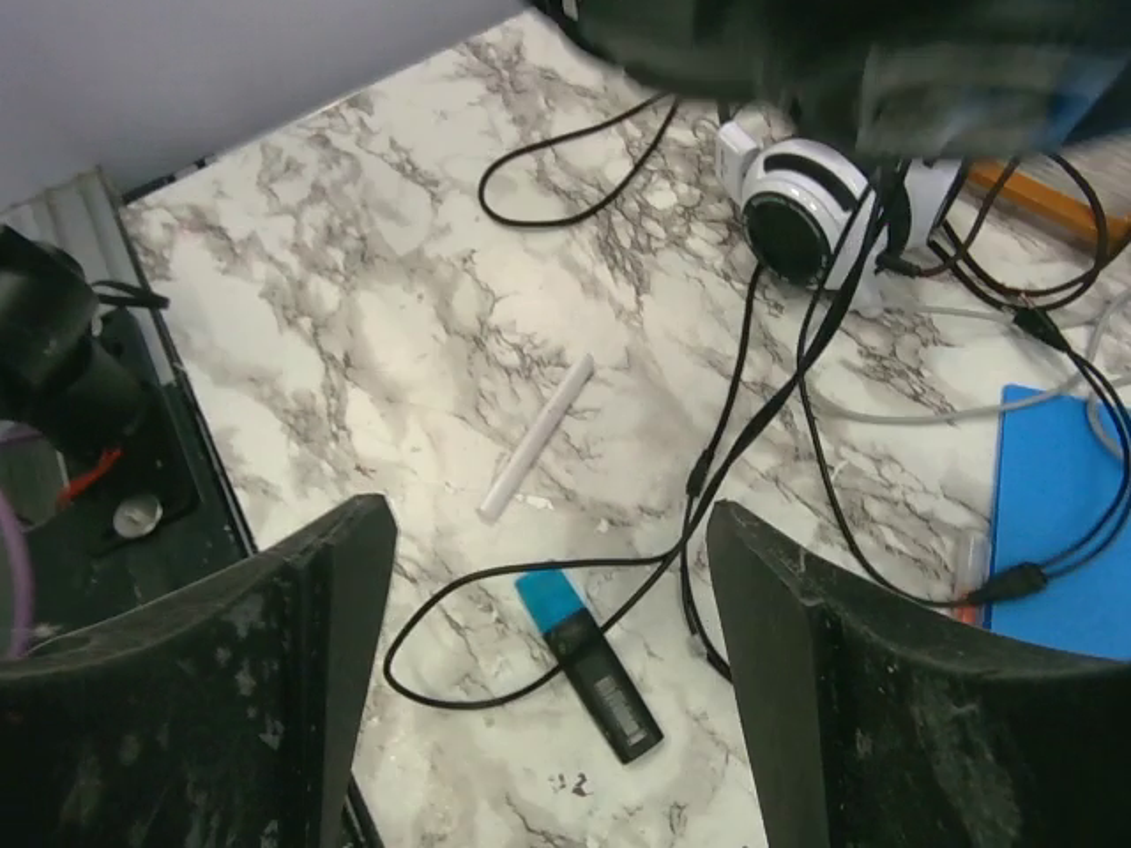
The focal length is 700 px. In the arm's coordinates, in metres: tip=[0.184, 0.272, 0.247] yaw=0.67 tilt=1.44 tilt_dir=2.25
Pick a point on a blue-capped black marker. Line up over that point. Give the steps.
Blue-capped black marker: pixel (596, 666)
Where the gripper would land: (611, 711)
Gap right in the image ≈ -0.007 m
Gap up in the image ≈ 0.021 m
Image right, in the arm's axes = (cos(yaw), sin(yaw)) = (cos(0.67), sin(0.67)) = (0.784, 0.621)
Image up, in the arm's axes = (-sin(yaw), cos(yaw)) = (-0.621, 0.784)
Move = gap right · image right + gap up · image up = -0.007 · (0.784, 0.621) + 0.021 · (-0.621, 0.784) = (-0.019, 0.012) m
New position = tip + move = (0.184, 0.272) + (-0.019, 0.012) = (0.165, 0.284) m
Length of the move = √((-0.019)² + 0.012²) = 0.022 m
Lined up already (within 0.02 m)? 0.022 ≥ 0.02, so no
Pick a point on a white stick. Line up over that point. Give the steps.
White stick: pixel (539, 439)
Where the gripper would land: (611, 711)
Gap right in the image ≈ -0.037 m
Gap up in the image ≈ 0.154 m
Image right, in the arm's axes = (cos(yaw), sin(yaw)) = (cos(0.67), sin(0.67)) = (0.784, 0.621)
Image up, in the arm's axes = (-sin(yaw), cos(yaw)) = (-0.621, 0.784)
Move = gap right · image right + gap up · image up = -0.037 · (0.784, 0.621) + 0.154 · (-0.621, 0.784) = (-0.125, 0.098) m
New position = tip + move = (0.184, 0.272) + (-0.125, 0.098) = (0.059, 0.370) m
Length of the move = √((-0.125)² + 0.098²) = 0.159 m
Lined up already (within 0.02 m)? 0.159 ≥ 0.02, so no
